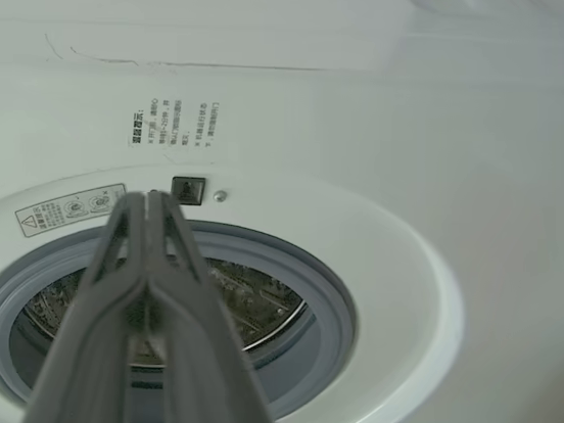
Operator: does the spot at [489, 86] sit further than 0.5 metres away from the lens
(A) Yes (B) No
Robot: (B)
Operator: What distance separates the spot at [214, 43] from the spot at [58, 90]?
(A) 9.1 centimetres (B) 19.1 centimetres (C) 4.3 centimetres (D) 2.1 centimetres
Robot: (A)
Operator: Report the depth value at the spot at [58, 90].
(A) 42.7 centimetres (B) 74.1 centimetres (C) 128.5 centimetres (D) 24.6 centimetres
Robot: (D)
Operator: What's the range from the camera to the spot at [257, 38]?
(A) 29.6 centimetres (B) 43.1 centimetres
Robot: (A)
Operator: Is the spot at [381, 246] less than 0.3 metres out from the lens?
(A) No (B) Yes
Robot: (A)
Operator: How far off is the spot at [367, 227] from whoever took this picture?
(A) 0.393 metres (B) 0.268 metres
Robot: (A)
